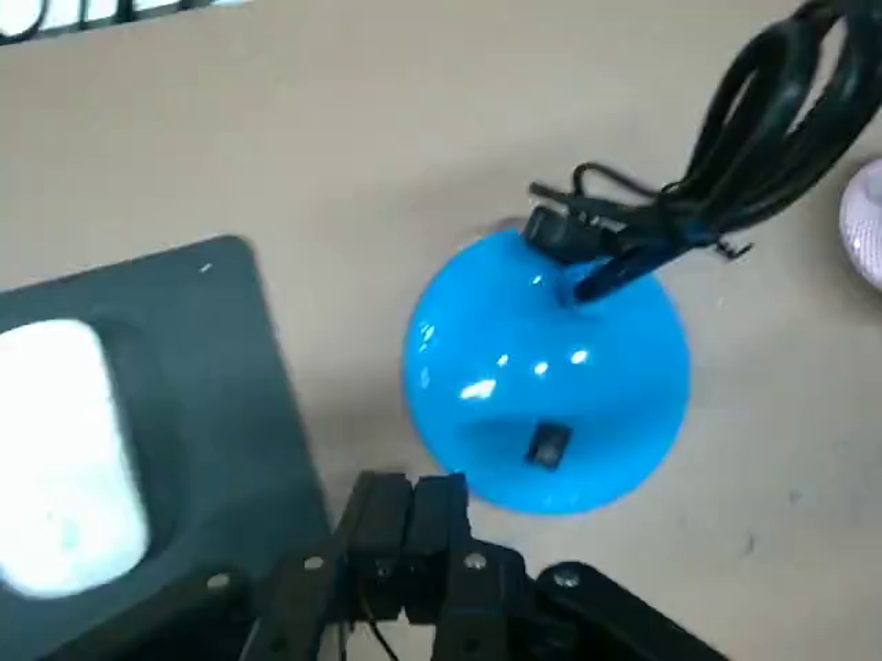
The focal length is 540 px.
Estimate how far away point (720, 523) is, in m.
0.258
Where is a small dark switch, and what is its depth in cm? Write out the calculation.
Location: (550, 444)
Endpoints: (541, 465), (557, 423)
Span in pixels = sqrt((557 - 541)**2 + (465 - 423)**2) = 45 px
True span ~ 1.9 cm
Depth = focal length * true span / span in pixels = 540 * 1.9 / 45 = 22.8 cm
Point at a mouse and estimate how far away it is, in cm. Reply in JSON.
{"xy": [55, 446], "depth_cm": 20.8}
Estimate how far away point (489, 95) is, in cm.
27.3
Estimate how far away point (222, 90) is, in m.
0.258
